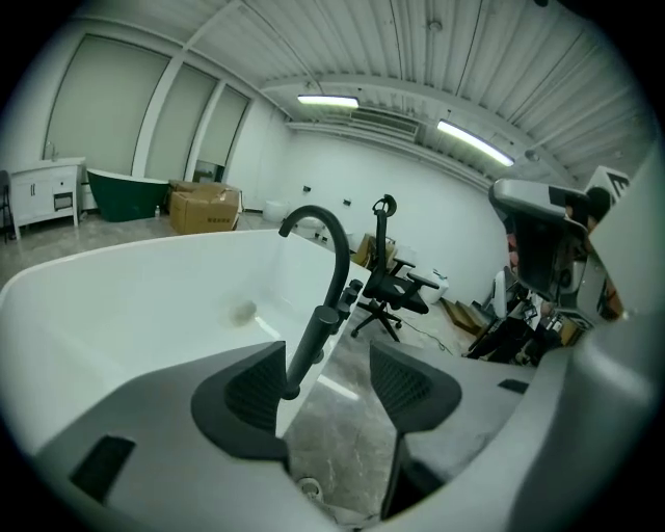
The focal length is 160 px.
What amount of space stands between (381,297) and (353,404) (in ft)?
2.503

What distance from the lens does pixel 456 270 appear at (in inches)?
111.24

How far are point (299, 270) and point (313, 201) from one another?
3103mm

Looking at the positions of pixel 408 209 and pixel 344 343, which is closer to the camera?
pixel 344 343

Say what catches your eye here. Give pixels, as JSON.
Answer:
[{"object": "green tub", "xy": [125, 195]}, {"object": "white cabinet", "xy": [42, 193]}]

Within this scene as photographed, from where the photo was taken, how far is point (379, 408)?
2.381ft

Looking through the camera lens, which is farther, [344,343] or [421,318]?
[421,318]

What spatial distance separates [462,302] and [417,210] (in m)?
2.300

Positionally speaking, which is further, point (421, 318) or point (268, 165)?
point (268, 165)

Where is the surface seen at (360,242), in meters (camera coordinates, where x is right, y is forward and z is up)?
(0.662, 3.503, 0.538)

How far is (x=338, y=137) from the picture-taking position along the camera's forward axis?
3.099 metres

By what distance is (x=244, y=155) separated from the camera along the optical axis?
2.827m

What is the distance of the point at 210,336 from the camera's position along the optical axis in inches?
26.12

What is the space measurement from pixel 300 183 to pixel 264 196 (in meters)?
1.085

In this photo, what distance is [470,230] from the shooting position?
2572 mm

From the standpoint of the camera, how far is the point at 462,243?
8.799ft

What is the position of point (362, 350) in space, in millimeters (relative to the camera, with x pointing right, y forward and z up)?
(244, 1128, -659)

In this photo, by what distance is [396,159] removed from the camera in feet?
9.290
